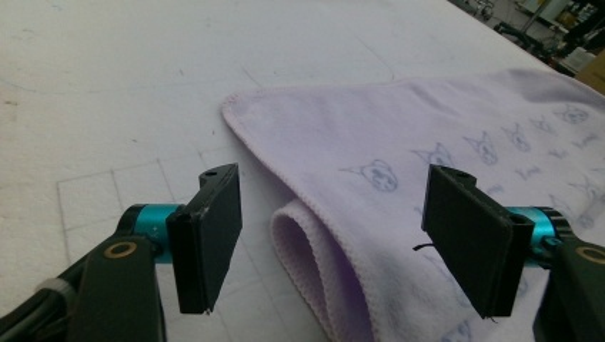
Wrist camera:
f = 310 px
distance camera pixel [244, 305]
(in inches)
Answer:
~5 inches
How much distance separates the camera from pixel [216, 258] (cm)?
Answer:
~8 centimetres
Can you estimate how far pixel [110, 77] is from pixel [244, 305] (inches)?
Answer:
~6 inches
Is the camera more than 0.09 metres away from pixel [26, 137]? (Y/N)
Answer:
Y
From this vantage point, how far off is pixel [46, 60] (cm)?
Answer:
~17 centimetres
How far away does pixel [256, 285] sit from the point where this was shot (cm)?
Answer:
~12 centimetres
